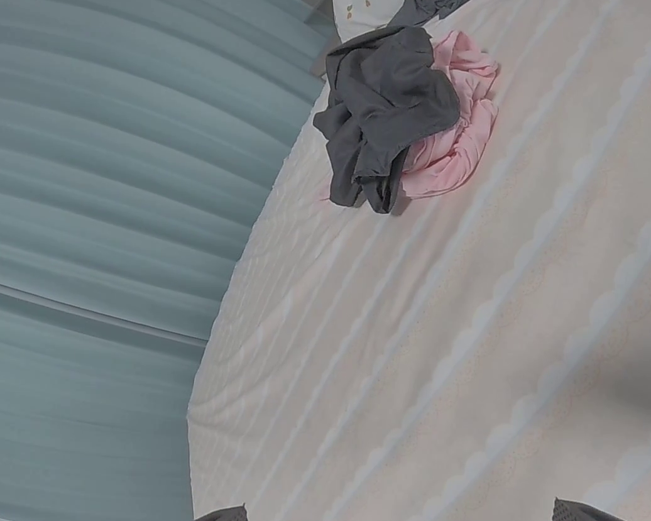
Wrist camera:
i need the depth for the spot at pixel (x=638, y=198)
16.1 centimeters
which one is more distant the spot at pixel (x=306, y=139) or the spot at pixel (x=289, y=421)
the spot at pixel (x=306, y=139)
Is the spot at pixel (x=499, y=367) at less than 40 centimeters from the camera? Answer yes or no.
yes
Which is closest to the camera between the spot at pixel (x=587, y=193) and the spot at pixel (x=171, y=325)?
the spot at pixel (x=587, y=193)
